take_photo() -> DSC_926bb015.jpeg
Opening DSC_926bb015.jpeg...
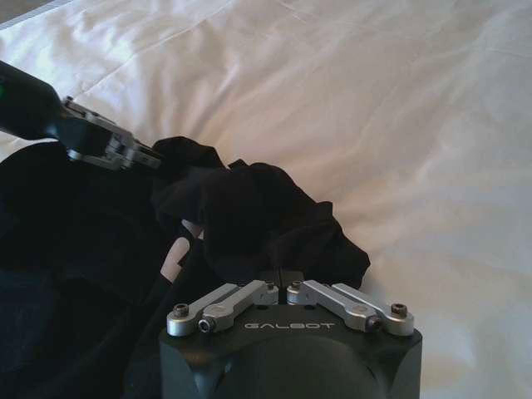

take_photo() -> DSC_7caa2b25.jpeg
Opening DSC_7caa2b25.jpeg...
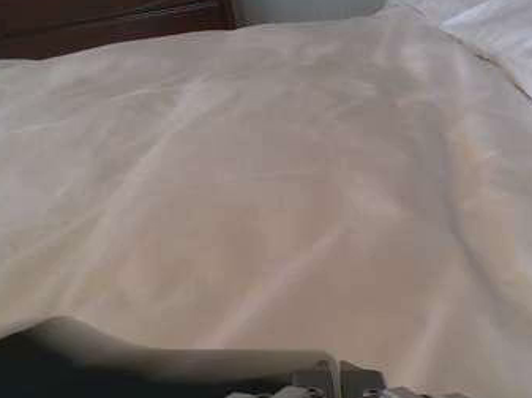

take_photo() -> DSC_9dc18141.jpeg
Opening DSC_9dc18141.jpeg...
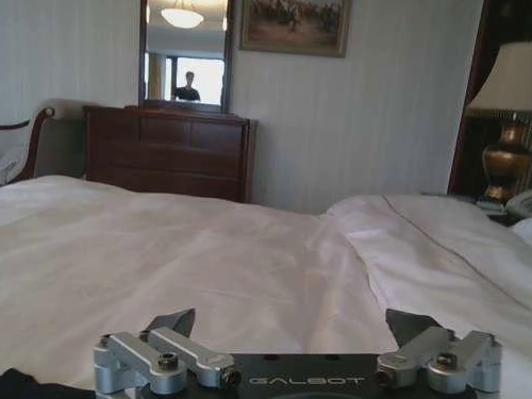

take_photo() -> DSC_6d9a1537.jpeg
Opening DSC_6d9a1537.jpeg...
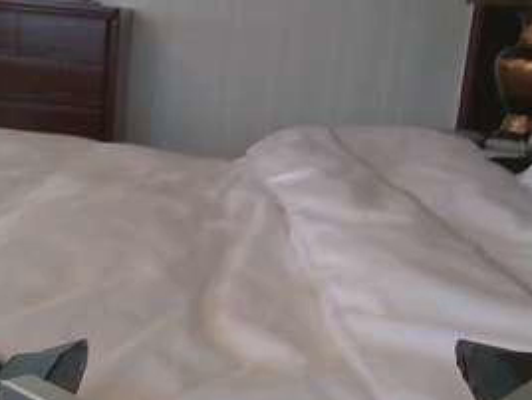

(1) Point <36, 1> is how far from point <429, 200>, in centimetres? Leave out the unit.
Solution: 242.7
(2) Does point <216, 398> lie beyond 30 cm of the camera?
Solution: yep
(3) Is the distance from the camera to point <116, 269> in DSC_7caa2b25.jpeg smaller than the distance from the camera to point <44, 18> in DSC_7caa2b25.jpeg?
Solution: yep
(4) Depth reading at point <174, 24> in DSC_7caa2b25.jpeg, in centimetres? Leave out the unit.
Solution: 268.3
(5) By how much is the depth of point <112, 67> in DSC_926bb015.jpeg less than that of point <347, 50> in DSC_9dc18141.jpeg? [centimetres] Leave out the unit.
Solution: 274.7
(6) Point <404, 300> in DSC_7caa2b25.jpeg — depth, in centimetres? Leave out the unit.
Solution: 33.9
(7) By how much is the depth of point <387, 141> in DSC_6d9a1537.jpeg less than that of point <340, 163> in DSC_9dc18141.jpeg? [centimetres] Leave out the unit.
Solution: 178.6
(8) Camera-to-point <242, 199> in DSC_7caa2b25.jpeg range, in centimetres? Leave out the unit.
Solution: 47.5
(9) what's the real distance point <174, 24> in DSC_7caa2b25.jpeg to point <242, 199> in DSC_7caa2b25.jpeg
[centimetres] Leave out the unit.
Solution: 235.6
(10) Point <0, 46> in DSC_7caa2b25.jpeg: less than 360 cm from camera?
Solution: yep
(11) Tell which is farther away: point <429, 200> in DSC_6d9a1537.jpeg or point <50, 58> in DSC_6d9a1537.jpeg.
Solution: point <50, 58> in DSC_6d9a1537.jpeg
